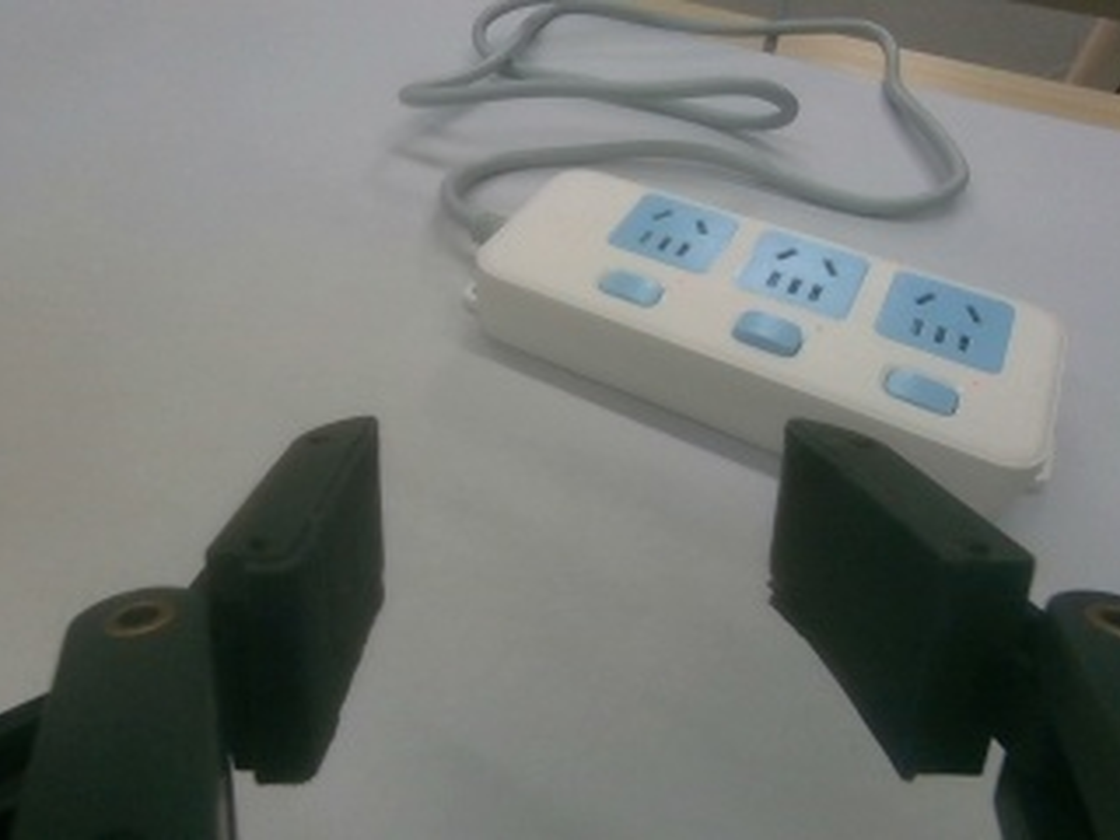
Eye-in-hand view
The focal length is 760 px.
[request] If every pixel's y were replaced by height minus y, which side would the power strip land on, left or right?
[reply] right
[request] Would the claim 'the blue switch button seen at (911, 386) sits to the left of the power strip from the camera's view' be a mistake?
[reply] yes
